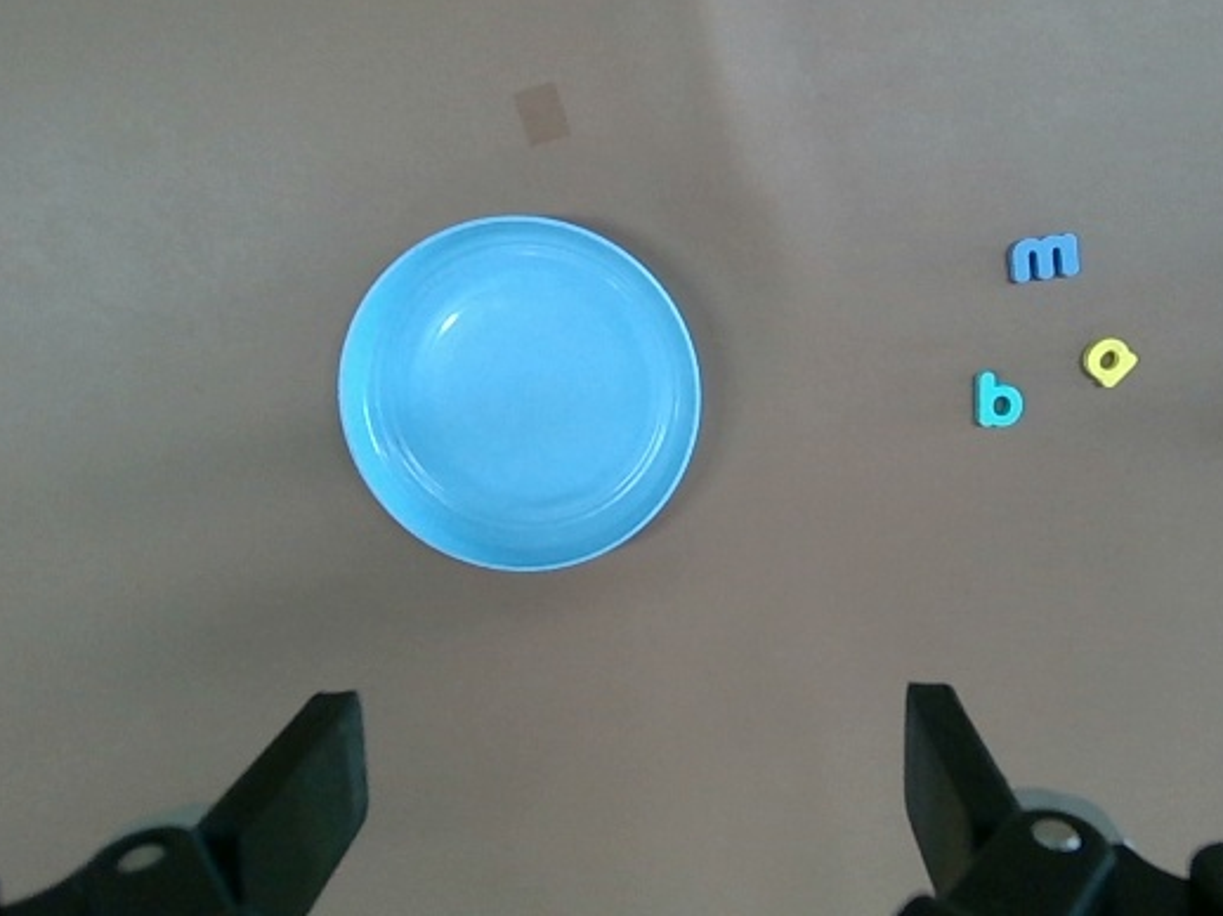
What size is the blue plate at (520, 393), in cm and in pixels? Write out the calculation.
True size ≈ 19.8 cm
Edge pixels: (338, 393), (702, 393)
Size in pixels = 702 - 338 = 364 px
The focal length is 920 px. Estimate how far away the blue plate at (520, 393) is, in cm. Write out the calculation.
Distance from the camera = focal length · true size / size in pixels = 920 · 19.8 / 364 = 50.0 cm
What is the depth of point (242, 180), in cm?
50.4
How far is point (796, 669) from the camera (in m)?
0.549
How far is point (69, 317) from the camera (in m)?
0.514
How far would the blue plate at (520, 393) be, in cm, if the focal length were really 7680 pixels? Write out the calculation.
Distance from the camera = focal length · true size / size in pixels = 7680 · 19.8 / 364 = 417.8 cm
